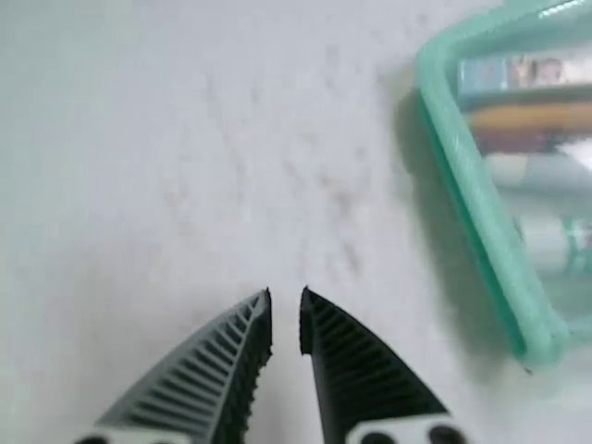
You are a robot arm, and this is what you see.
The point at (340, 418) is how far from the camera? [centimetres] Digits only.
8.9
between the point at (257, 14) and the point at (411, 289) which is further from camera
point at (257, 14)
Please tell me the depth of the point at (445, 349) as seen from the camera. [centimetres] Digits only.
16.2
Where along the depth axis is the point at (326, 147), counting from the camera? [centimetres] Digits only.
19.9
